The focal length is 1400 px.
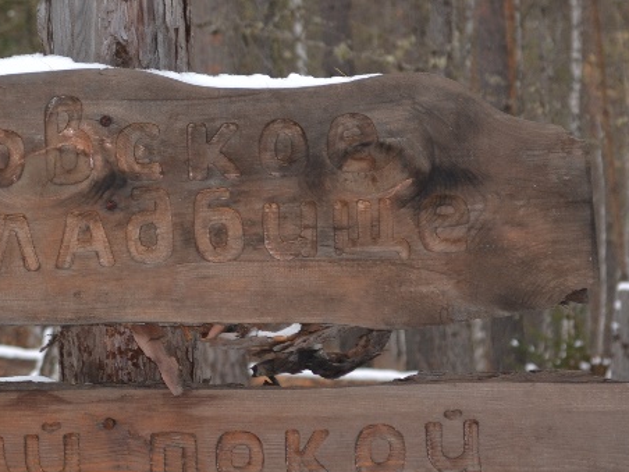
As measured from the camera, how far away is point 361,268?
2.50m

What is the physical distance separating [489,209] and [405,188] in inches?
6.1

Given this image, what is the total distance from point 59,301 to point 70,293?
2cm

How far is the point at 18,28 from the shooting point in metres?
21.1

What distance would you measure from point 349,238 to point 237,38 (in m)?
7.29

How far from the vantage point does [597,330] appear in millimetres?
34654

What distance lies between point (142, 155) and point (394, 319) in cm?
53

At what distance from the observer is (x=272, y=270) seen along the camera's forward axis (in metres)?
2.48

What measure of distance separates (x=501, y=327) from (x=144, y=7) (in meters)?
11.9

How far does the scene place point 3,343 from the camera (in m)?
19.4

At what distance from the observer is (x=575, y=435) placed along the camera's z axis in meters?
2.50

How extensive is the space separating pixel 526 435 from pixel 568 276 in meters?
0.29

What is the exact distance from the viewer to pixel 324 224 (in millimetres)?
2497

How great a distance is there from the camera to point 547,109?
20.7 m

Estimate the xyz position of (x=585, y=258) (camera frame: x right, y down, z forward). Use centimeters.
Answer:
(47, 4, 251)

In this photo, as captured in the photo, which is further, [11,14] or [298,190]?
[11,14]

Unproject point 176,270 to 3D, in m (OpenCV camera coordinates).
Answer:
(-0.25, 0.06, 2.47)

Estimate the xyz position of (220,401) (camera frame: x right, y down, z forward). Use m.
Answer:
(-0.17, 0.30, 2.49)

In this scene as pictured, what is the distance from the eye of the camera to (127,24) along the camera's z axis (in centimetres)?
285
